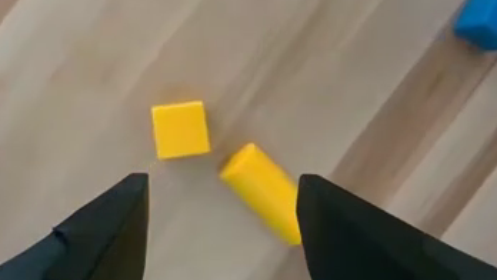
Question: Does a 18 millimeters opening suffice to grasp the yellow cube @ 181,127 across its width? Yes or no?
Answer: No.

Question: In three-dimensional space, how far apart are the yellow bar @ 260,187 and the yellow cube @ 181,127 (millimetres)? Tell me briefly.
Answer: Between the yellow bar @ 260,187 and the yellow cube @ 181,127, the distance is 59 millimeters.

